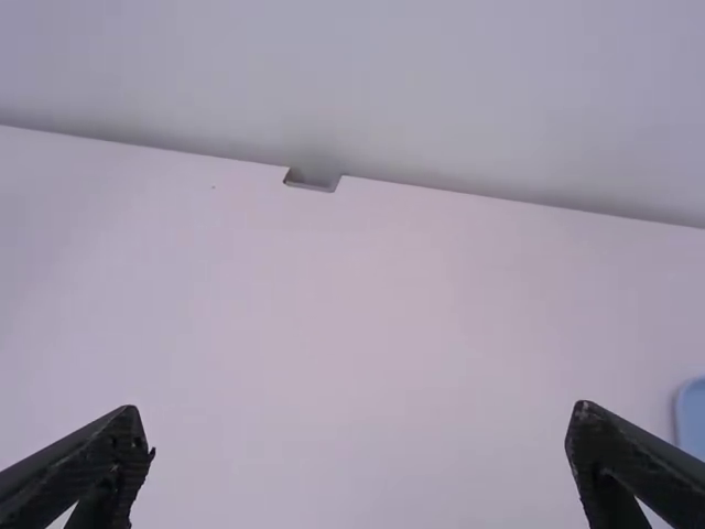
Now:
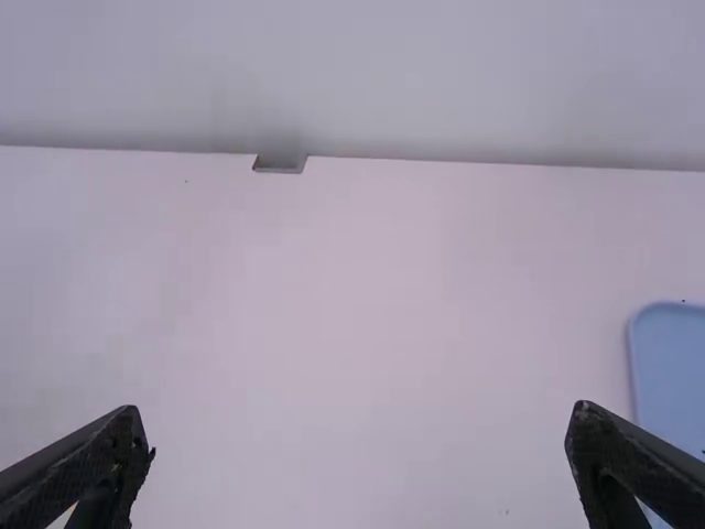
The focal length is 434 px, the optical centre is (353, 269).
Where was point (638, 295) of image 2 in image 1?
[686, 365]
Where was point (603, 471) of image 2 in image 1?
on the gripper
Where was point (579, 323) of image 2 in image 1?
[621, 389]
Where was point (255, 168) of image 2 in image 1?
[286, 181]
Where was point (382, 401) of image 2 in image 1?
[402, 451]
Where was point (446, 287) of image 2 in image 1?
[479, 332]
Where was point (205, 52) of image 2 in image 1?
[249, 58]
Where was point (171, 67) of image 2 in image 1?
[212, 70]
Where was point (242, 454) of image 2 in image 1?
[246, 493]
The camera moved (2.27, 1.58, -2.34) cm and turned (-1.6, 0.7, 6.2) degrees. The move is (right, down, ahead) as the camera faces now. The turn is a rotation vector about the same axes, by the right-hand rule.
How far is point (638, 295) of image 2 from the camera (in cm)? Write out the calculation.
Match in image 1: (686, 365)
Lens distortion: small
Without the rotation = (686, 365) rotated by (1.6, -0.7, -6.2) degrees = (684, 316)
Disparity in x = 684 − 638 = 46 px
Pixels from centre = 684 − 353 = 331 px
Depth = (focal length × move right − pixels from centre × move ahead) / disparity = (434 × 2.27 − 331 × (-2.34)) / 46 = (985.18 − (-774.54)) / 46 = 1759.72 / 46 = 38.3 cm
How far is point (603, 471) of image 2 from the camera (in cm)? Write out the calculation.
Match in image 1: it moves with the camera, so can't triangulate
Depth by eye ≈ 8.1 cm
